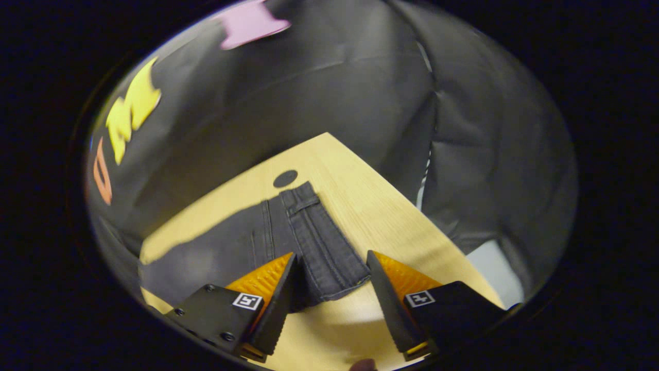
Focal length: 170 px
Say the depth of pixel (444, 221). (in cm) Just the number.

73.7

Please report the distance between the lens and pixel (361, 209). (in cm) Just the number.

17.2

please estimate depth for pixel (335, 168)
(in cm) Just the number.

25.2

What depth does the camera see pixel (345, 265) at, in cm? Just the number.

12.5

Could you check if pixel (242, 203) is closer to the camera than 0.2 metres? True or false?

False

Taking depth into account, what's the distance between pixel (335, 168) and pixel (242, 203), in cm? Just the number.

19.0

